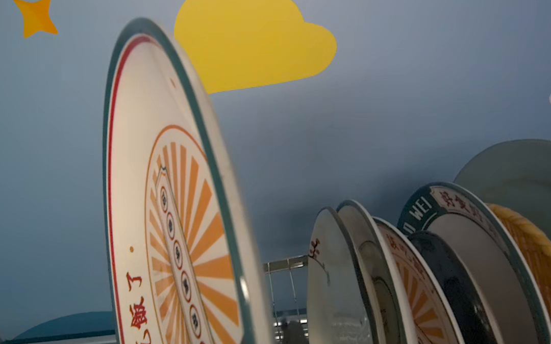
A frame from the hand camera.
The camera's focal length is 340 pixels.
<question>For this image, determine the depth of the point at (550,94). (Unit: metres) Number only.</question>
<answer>0.491</answer>
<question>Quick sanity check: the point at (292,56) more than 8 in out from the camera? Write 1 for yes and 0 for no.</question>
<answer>1</answer>
